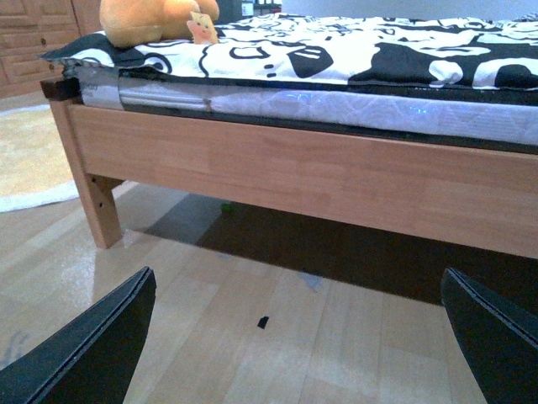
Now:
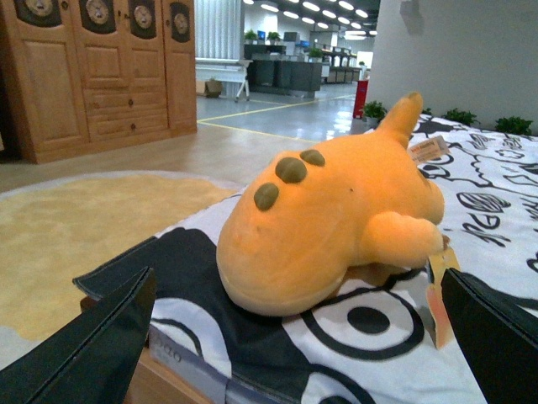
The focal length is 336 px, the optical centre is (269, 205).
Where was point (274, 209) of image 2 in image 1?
out of view
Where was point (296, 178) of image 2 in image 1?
out of view
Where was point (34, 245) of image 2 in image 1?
out of view
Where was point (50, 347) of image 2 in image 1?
on the gripper
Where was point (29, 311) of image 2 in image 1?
out of view
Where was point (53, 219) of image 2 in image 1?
out of view
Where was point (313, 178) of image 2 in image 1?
out of view
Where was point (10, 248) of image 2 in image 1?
out of view
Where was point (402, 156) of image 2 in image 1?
out of view
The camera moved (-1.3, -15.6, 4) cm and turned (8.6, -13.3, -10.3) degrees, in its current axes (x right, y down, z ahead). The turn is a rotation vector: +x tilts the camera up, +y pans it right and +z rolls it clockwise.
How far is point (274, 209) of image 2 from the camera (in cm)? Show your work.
Match in image 1: out of view, so can't triangulate
Depth ≈ 23.3 cm
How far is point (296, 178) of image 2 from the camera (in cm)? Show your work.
Match in image 1: out of view, so can't triangulate
Depth ≈ 23.8 cm
